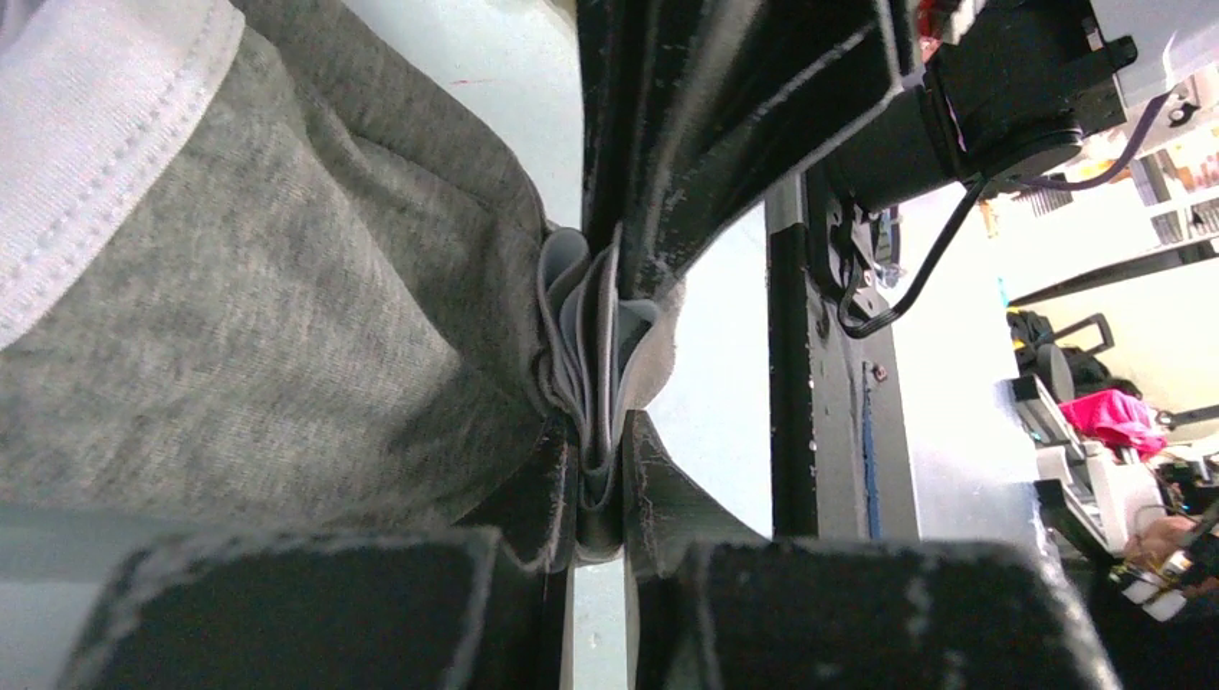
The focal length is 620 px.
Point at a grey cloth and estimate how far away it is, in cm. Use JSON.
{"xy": [272, 377], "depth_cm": 9.4}
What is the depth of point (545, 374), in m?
0.14
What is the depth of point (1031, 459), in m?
0.69
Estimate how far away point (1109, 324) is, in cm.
283.8
